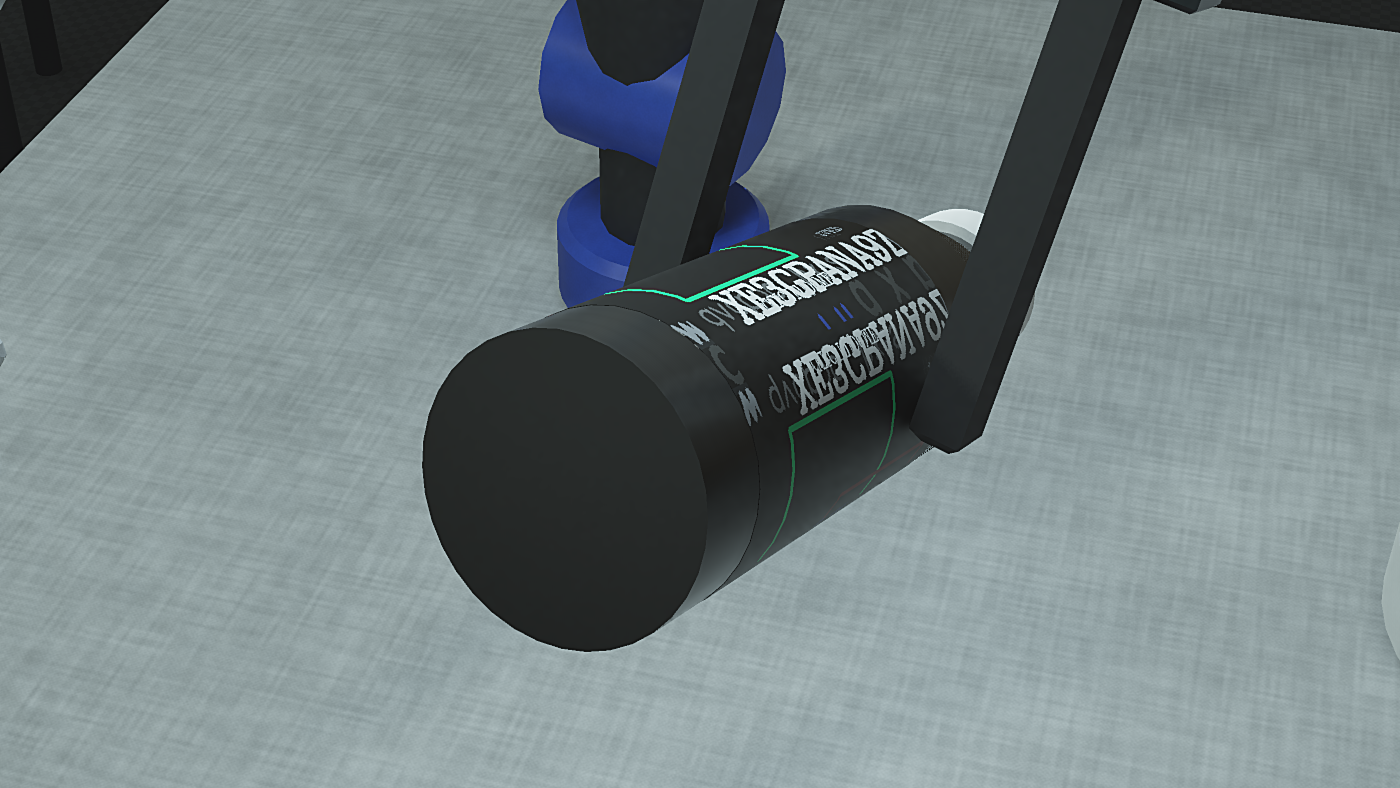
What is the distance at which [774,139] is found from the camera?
937mm

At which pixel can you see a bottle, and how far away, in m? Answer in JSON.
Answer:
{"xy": [688, 421], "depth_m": 0.289}

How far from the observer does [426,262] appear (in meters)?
0.863

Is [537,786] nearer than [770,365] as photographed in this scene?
No

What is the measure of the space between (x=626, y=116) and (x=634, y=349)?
48.5 centimetres

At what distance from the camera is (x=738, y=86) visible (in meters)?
0.352

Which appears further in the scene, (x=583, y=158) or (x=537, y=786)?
(x=583, y=158)

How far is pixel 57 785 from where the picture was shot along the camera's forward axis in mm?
651

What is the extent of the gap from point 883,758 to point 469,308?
27.0cm

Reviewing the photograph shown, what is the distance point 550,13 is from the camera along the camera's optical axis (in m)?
1.022

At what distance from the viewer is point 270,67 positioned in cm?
98.1

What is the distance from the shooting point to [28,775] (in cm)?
65.4

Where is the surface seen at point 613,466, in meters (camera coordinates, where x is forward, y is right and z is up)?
(0.295, -0.012, -0.010)

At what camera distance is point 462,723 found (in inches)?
26.45

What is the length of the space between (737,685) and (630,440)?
1.321 ft

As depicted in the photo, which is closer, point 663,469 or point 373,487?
point 663,469

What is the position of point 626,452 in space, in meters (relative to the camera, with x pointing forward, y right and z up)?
(0.294, -0.010, -0.008)

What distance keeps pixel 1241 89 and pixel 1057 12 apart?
2.247 feet
